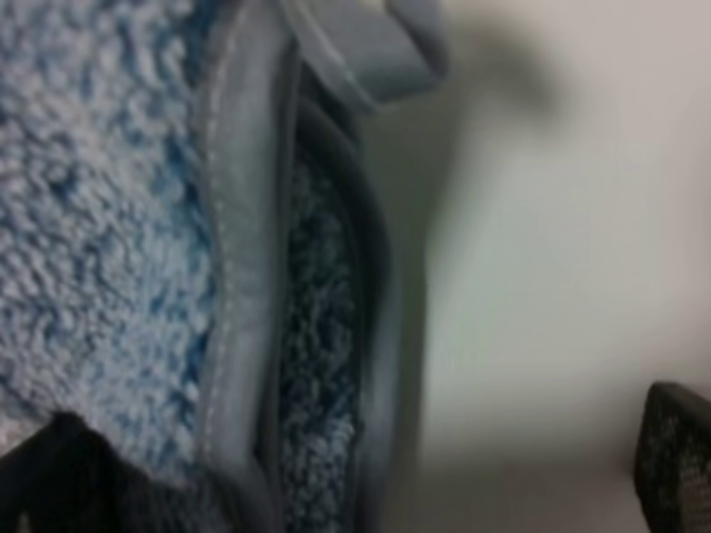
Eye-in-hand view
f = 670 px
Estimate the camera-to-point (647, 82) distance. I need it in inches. About 3.6 in from the camera.
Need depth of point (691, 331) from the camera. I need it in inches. I'd say 4.1 in.
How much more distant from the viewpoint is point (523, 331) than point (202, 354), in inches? The gap is 0.9 in.
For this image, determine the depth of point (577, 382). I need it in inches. About 4.2 in.
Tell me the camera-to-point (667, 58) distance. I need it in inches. About 3.6 in.
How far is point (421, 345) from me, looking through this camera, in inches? The depth is 4.2 in.
